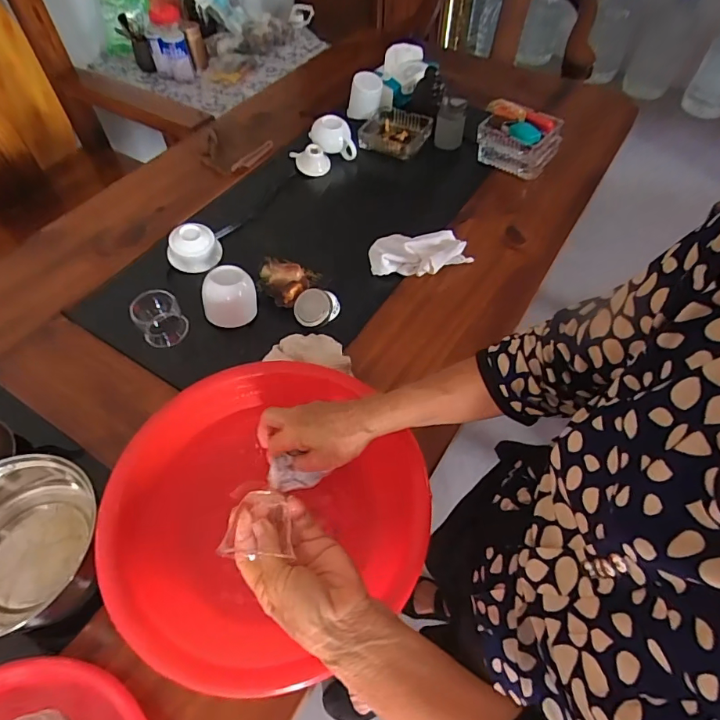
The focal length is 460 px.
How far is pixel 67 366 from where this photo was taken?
0.624m

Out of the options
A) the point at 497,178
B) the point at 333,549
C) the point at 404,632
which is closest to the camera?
the point at 404,632

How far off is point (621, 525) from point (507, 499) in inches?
7.19

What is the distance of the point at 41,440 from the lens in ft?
2.076

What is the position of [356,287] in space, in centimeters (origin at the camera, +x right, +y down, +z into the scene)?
(-0.5, -11.1, 70.8)

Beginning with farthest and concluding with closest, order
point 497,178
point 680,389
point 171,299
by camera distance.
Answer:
point 497,178, point 171,299, point 680,389

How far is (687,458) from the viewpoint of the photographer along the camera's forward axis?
8.68 inches

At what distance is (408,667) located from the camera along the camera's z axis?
11.64 inches

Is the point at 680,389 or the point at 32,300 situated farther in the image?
the point at 32,300

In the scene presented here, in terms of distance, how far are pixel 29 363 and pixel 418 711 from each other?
24.62 inches

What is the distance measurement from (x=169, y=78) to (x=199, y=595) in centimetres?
149.2

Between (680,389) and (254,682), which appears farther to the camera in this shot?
(254,682)

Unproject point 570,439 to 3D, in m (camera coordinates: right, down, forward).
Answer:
(0.143, 0.054, 0.314)

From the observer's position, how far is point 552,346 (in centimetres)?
38.8

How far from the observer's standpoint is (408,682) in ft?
0.956

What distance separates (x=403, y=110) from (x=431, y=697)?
0.999m

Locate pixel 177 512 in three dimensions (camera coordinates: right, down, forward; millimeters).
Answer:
(-188, 157, 473)

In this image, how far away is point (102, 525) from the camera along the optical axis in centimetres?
43.0

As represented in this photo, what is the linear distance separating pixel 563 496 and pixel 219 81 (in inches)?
58.16

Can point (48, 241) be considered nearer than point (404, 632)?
No

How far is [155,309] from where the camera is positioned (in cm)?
64.5

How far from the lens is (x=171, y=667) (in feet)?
1.198

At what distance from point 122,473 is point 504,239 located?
0.651 meters
